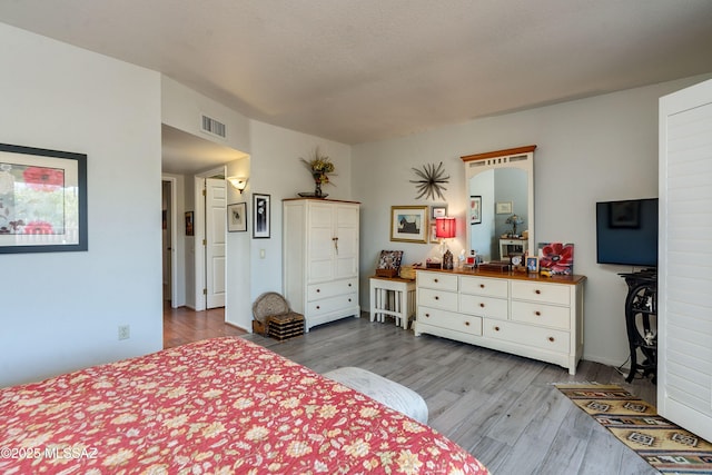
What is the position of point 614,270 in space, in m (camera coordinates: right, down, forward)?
(2.40, 0.31, 3.11)

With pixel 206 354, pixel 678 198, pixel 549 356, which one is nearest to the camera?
pixel 206 354

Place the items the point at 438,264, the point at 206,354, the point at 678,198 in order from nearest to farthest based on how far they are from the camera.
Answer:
the point at 206,354
the point at 678,198
the point at 438,264

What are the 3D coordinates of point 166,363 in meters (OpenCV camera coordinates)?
(-0.91, 0.60, 1.61)

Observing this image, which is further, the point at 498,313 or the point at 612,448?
the point at 498,313

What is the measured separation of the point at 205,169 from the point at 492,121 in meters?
3.95

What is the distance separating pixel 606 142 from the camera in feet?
10.4

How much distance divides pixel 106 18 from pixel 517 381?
12.9 feet

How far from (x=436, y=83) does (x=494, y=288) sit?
2035 millimetres

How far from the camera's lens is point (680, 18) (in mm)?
2016

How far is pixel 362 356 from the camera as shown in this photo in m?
3.36

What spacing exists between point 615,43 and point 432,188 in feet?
7.69

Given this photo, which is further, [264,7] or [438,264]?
[438,264]

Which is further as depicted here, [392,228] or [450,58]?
[392,228]

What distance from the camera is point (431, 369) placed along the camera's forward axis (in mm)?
3035

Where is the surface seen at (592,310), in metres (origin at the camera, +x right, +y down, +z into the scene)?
(2.29, 0.71, 3.24)

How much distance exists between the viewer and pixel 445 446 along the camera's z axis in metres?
1.01

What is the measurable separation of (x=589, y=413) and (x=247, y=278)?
3505 mm

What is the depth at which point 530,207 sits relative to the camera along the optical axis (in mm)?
3555

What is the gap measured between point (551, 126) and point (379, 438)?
11.8 ft

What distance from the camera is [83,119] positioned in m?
2.45

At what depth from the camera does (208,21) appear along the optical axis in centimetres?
205

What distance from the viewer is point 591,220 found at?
3.23 meters
